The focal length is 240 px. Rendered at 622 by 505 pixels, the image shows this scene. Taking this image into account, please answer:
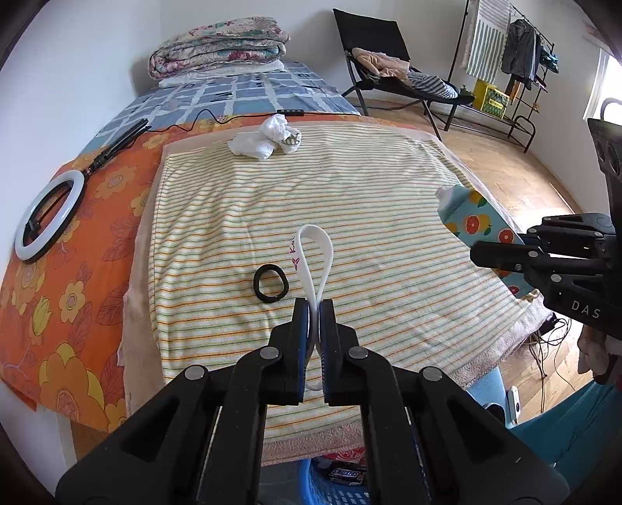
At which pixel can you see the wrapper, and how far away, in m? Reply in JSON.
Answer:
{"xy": [472, 223], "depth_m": 0.136}

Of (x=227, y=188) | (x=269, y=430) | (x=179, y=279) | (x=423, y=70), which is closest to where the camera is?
(x=269, y=430)

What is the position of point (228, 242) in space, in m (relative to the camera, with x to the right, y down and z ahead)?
(-0.094, -0.003, 0.259)

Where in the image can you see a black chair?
(374, 36)

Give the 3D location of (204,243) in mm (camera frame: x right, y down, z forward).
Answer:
(-124, -2, 257)

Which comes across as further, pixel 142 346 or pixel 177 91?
pixel 177 91

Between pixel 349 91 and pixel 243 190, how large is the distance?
48.26 inches

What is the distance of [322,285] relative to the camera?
0.463 feet

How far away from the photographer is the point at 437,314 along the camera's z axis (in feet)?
0.765

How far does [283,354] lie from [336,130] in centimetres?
46.3

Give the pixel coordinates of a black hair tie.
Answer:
(271, 282)

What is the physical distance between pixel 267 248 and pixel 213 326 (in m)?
0.105

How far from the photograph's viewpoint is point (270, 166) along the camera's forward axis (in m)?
0.354

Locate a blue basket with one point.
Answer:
(334, 482)

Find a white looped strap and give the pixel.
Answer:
[316,249]

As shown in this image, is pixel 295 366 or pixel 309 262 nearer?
pixel 295 366

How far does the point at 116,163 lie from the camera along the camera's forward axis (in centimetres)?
38.1

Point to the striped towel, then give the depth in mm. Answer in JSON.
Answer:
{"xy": [389, 218], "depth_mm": 315}

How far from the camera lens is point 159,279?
220 millimetres

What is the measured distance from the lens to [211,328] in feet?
0.654

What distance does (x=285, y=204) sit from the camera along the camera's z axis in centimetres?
30.5

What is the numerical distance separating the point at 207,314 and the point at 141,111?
0.928m

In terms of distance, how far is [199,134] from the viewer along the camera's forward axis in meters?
0.450
